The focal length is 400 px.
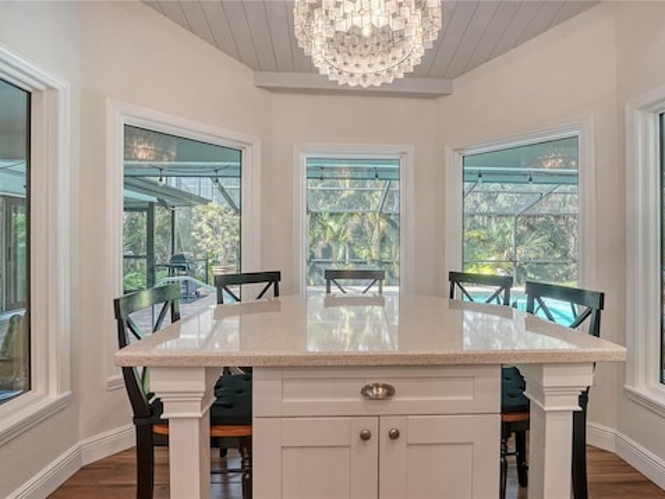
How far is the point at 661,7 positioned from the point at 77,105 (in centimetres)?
310

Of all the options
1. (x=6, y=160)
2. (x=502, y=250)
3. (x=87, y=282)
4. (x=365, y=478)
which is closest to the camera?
(x=365, y=478)

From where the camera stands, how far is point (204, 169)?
2999mm

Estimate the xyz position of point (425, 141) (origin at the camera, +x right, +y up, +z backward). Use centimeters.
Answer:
(79, 91, -336)

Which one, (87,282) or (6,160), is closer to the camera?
(6,160)

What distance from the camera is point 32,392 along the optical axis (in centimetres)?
205

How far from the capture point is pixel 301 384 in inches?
45.8

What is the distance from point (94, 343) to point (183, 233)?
0.90 m

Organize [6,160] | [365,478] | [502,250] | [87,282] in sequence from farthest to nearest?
[502,250]
[87,282]
[6,160]
[365,478]

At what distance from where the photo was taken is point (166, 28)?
8.58 feet

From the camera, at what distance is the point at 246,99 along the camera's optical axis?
10.3ft

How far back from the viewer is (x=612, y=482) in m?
2.02

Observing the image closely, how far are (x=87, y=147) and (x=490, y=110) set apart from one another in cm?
269

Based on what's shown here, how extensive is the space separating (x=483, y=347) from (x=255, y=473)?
2.45 ft

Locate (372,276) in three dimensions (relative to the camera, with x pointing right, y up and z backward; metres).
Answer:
(0.28, -0.19, -2.76)

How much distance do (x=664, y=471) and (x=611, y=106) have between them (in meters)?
1.98

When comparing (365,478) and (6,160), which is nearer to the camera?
(365,478)

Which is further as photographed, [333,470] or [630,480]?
[630,480]

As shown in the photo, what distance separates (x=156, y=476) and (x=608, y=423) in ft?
8.50

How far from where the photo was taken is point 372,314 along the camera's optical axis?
5.61 feet

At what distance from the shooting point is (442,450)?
117 centimetres

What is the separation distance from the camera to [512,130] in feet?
9.23

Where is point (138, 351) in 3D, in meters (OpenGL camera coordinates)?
(-0.53, -0.28, -1.12)
